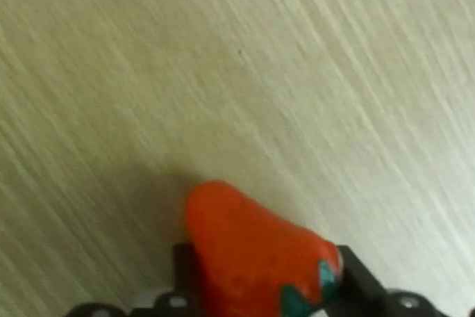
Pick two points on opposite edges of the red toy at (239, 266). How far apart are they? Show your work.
Actual size: about 4.3 cm
Edge pixels: (187, 237), (316, 310)
Size in the image = sqrt((316 - 187)^2 + (310 - 237)^2) = 148 px
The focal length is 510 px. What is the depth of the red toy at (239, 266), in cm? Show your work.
Depth = focal length * actual size / size in the image = 510 * 4.3 / 148 = 14.8 cm
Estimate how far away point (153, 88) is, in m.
0.157
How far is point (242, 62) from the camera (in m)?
0.160
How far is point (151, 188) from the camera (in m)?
0.163
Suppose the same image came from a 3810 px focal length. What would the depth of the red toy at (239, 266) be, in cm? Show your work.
Depth = focal length * actual size / size in the image = 3810 * 4.3 / 148 = 110.7 cm
